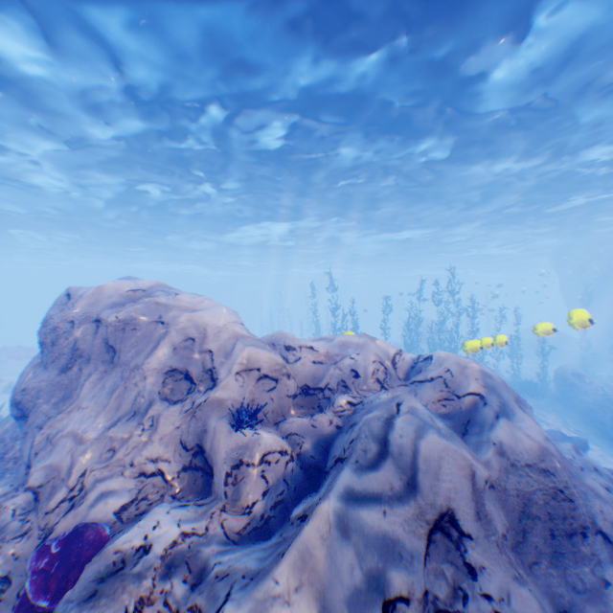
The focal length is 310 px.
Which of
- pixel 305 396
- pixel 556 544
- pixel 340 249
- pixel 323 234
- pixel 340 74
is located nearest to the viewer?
pixel 556 544

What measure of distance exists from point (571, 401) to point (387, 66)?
64.8 ft

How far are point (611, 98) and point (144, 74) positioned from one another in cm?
1637

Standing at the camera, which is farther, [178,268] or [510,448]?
[178,268]

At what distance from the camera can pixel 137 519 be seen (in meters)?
4.16

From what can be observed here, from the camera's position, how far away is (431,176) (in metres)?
17.5

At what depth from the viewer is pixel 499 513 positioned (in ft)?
12.1

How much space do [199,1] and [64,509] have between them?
36.7 feet

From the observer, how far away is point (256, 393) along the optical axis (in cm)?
550

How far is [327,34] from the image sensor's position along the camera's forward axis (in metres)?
8.66

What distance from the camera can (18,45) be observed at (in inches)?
360

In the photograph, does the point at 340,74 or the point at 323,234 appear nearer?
the point at 340,74

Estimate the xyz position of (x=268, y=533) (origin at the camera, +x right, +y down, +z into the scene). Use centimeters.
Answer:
(-50, 303, 409)

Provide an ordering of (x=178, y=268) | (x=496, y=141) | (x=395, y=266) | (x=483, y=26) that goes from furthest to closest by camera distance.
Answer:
(x=178, y=268)
(x=395, y=266)
(x=496, y=141)
(x=483, y=26)

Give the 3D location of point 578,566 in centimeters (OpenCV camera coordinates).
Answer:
(350, 334, 394)

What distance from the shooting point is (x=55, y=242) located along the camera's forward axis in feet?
119

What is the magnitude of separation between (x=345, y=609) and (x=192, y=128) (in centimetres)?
1563

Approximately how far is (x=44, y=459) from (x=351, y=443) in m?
5.02

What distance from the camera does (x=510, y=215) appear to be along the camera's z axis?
79.5 ft

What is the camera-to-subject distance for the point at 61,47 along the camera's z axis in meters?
9.18

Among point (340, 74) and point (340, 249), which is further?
point (340, 249)

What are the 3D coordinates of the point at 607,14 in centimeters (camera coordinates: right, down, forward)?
(784, -759, 797)

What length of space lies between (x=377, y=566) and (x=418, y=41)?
11.9 meters
